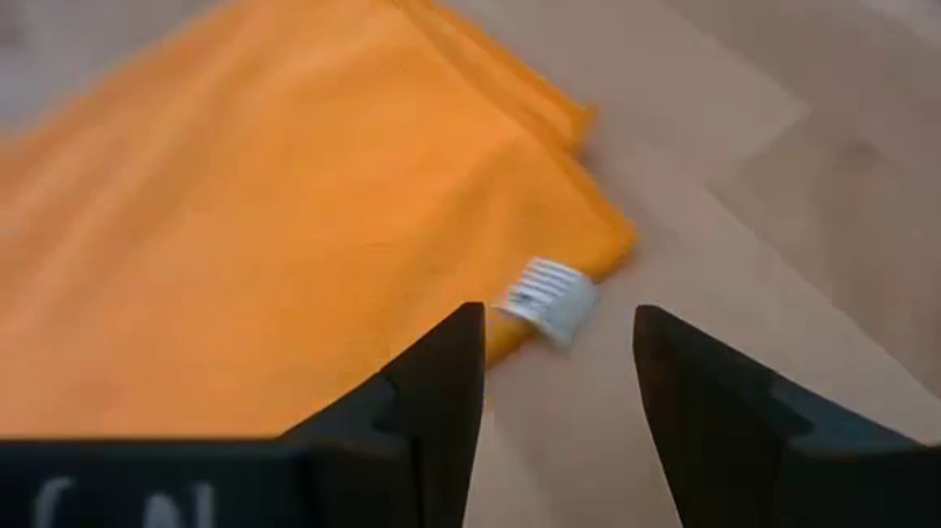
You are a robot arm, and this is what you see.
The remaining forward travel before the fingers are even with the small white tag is 51 mm.
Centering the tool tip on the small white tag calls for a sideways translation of 2 mm to the left.
